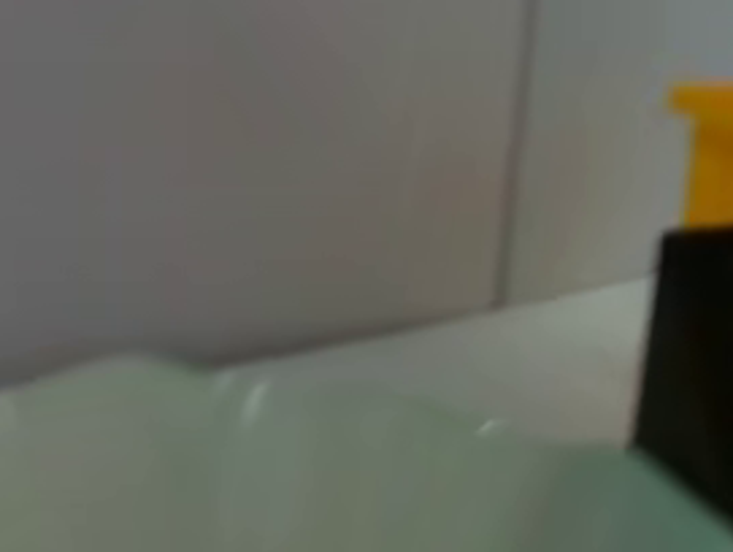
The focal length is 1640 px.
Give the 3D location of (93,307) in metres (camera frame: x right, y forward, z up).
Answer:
(-0.094, 0.580, -0.011)

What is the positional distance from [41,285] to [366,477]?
17.0cm

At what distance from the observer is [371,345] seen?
68.2 cm

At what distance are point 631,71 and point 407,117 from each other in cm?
15.2

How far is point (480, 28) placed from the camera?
682 millimetres

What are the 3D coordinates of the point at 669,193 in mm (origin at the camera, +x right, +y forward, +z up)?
(151, 813, 41)

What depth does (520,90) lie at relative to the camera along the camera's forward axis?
0.709 m

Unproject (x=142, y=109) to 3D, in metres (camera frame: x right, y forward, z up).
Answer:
(-0.076, 0.573, 0.057)

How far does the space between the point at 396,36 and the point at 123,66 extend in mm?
129

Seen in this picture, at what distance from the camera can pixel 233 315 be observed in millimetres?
625

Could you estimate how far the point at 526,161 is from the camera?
724 mm

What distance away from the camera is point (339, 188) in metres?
0.647

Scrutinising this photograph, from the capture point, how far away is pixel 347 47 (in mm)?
633

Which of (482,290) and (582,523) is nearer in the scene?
(582,523)

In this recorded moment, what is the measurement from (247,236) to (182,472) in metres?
0.194

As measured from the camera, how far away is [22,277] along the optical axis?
0.557 metres

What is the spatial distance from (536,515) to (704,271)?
3.24 inches

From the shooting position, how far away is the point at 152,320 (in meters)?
0.600

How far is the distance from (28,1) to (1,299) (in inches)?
3.83
